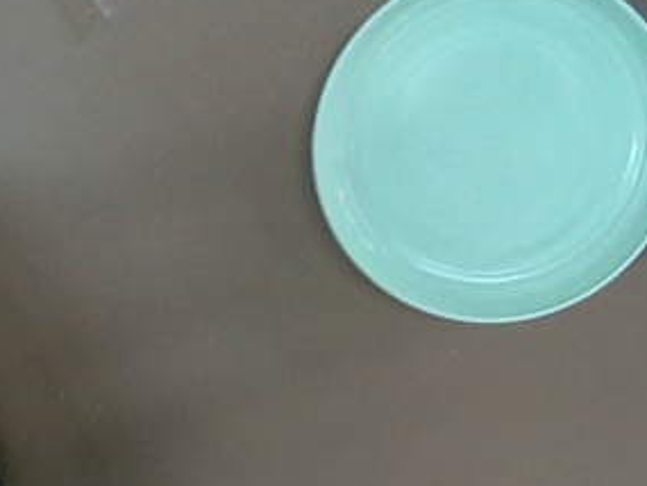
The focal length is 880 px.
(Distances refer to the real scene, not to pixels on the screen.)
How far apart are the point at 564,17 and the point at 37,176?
1.047 ft

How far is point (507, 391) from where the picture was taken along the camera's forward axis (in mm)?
557

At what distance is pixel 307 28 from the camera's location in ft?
1.634

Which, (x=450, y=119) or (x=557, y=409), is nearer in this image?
(x=450, y=119)

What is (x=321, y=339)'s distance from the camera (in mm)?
556

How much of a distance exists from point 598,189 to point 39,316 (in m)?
0.355

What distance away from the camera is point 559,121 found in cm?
49.8

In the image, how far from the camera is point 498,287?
522 millimetres

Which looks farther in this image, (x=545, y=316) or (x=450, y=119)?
(x=545, y=316)

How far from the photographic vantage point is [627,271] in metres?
0.526

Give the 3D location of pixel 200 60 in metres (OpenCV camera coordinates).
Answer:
(-0.071, -0.104, 0.508)

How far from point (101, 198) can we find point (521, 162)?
25.1 cm

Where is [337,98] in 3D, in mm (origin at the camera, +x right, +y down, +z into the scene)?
(7, -79, 492)

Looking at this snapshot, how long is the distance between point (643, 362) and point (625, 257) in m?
0.082

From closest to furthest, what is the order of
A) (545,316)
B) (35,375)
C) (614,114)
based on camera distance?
(614,114) → (545,316) → (35,375)

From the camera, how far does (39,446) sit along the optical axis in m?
0.598

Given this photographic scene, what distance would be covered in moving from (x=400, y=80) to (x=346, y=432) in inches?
9.09

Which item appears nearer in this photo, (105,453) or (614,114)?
(614,114)

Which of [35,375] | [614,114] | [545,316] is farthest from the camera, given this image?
[35,375]

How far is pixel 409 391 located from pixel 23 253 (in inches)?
10.30

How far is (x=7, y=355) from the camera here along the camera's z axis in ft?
1.895

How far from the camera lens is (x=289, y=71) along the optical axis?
0.506 meters

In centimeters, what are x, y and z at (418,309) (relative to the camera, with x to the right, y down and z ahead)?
(5.8, 4.2, 54.3)
